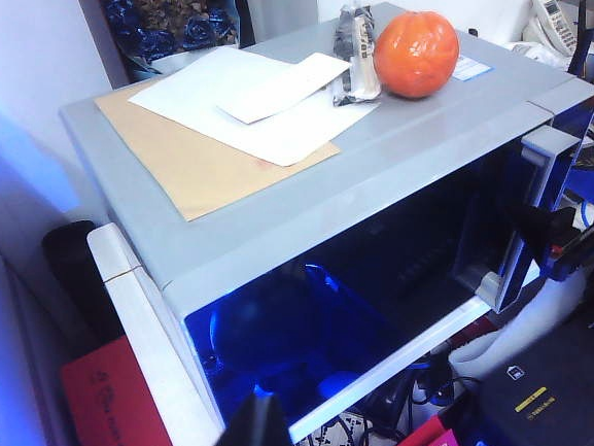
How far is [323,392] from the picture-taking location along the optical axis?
20.70 inches

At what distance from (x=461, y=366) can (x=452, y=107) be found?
1.733 ft

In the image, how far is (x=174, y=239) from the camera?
0.335 meters

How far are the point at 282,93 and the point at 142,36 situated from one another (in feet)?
1.011

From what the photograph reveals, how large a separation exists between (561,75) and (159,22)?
0.519 metres

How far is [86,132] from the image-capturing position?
1.461ft

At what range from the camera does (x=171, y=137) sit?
0.426 m

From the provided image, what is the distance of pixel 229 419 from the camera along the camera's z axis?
400mm

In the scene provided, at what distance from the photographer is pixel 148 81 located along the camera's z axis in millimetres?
505

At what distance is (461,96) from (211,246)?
11.27 inches

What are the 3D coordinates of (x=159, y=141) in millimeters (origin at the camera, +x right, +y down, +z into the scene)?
(-124, -73, 423)

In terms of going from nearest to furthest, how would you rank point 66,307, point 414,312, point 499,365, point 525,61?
point 525,61 < point 414,312 < point 499,365 < point 66,307

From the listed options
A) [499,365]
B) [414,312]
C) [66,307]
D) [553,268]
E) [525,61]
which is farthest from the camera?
[66,307]

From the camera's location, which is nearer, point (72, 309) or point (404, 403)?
point (404, 403)

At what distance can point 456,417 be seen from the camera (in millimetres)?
838

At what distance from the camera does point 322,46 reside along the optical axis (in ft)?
1.779

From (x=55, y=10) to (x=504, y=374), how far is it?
91.5 cm

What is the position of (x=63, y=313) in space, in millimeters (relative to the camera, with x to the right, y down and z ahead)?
(-513, 199, 1048)

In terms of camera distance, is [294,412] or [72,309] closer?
[294,412]

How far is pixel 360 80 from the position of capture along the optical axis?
461mm

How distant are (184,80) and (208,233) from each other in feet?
0.766

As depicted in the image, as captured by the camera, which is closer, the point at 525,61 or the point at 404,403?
the point at 525,61

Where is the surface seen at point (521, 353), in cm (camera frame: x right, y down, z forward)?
(38.4, 22.4, 80.0)
